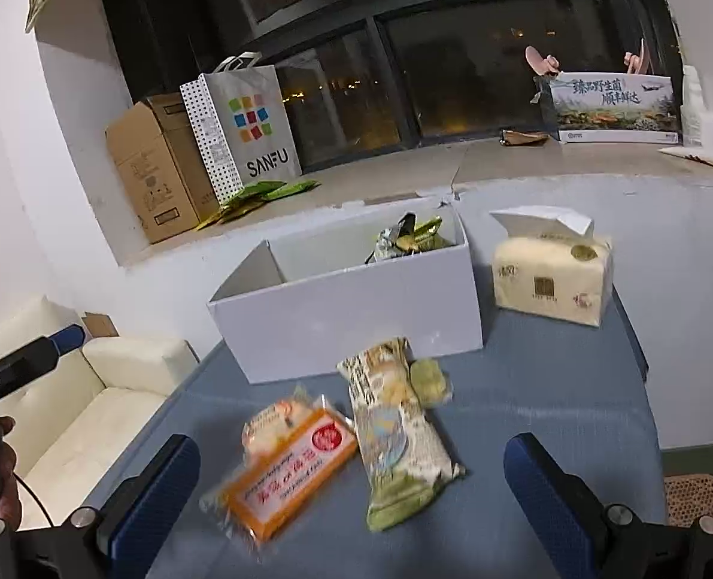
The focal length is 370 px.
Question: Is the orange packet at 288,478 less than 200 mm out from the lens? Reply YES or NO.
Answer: NO

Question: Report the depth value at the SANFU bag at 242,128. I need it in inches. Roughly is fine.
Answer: 36 in

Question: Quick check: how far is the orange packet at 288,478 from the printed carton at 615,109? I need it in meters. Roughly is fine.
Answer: 0.86 m

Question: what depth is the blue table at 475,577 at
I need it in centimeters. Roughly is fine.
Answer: 17 cm

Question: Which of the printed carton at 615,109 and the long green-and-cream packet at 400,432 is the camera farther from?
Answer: the printed carton

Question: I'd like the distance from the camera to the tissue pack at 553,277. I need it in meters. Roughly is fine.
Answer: 0.35 m

